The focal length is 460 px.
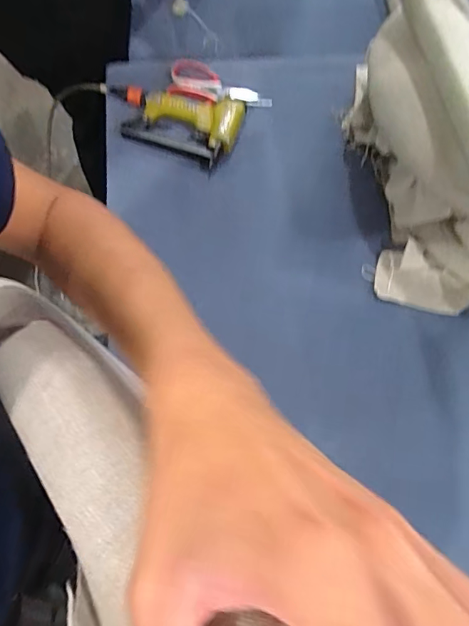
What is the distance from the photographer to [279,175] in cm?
82.4

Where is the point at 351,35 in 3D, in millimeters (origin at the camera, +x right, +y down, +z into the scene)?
(277, -659, 1103)

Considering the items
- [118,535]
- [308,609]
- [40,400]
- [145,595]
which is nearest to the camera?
[308,609]

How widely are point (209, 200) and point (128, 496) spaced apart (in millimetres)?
662

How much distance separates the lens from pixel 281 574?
12.0 centimetres

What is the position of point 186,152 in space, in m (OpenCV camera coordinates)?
(-0.084, -0.282, 0.815)

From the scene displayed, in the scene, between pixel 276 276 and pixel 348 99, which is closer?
pixel 276 276

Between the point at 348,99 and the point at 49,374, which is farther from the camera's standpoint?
the point at 348,99

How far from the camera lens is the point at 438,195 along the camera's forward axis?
2.181 feet

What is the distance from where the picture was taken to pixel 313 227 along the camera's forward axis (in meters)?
0.79

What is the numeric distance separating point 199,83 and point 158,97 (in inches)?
3.60

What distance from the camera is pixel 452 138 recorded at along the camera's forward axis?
0.62m

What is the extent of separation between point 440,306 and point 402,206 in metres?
0.17

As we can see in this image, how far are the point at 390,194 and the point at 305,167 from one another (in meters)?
0.17

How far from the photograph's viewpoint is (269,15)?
3.861 feet

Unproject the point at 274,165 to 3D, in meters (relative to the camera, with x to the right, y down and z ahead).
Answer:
(0.071, -0.267, 0.838)

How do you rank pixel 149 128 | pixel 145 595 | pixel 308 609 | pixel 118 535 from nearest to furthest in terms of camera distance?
pixel 308 609 → pixel 145 595 → pixel 118 535 → pixel 149 128

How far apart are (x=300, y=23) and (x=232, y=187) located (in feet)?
2.13

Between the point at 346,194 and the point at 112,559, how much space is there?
723 millimetres

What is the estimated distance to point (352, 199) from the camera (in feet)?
2.61

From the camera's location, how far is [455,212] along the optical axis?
2.199 ft

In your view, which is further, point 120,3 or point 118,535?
point 120,3

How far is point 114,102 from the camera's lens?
2.831 feet
